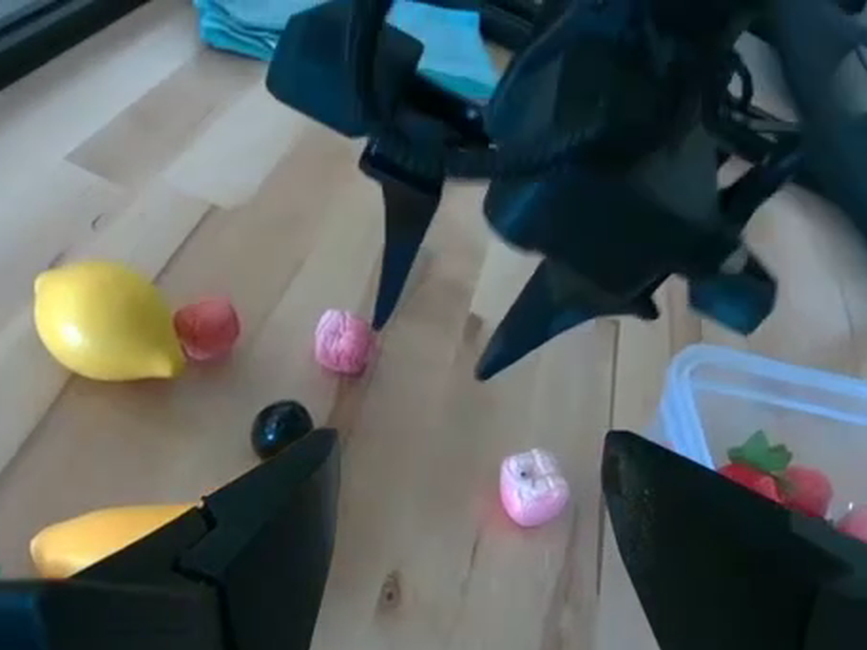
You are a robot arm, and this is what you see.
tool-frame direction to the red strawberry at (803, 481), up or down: down
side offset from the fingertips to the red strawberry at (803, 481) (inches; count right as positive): +6.7
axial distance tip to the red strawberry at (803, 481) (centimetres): 15.2
